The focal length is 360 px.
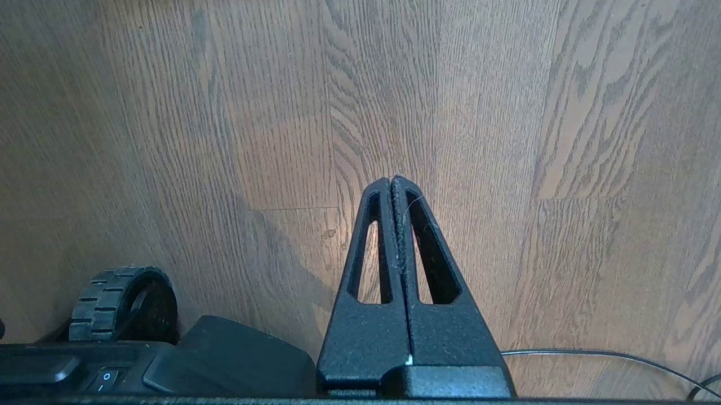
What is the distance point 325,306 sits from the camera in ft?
1.783

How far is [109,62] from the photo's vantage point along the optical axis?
40.8cm

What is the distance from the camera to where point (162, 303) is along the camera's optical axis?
49.5 centimetres

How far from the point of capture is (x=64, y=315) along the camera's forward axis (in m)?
0.566

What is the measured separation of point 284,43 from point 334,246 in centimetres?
26.3

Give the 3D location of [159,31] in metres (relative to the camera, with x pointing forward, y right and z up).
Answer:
(0.394, -0.222, 0.193)

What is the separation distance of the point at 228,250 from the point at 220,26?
285 mm

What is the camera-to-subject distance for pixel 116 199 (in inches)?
18.93

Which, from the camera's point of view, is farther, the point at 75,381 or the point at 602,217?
the point at 602,217

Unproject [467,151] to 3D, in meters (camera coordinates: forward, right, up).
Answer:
(0.438, 0.129, 0.067)

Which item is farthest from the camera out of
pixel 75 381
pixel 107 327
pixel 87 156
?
pixel 87 156

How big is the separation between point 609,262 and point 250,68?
53.4 centimetres

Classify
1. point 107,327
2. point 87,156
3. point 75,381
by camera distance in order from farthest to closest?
point 87,156 > point 107,327 > point 75,381

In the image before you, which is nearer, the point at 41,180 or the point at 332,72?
the point at 332,72

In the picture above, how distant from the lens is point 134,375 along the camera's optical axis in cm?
35.0

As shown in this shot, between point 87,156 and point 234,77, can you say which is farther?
point 87,156

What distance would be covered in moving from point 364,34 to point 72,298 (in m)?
0.576

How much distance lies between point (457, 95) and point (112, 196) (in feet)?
1.507

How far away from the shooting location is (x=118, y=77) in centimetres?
41.6

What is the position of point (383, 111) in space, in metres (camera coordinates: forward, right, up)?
(0.423, 0.025, 0.111)

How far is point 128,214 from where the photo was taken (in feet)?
1.606

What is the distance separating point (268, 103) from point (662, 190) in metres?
0.506

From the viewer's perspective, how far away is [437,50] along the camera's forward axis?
0.394 metres
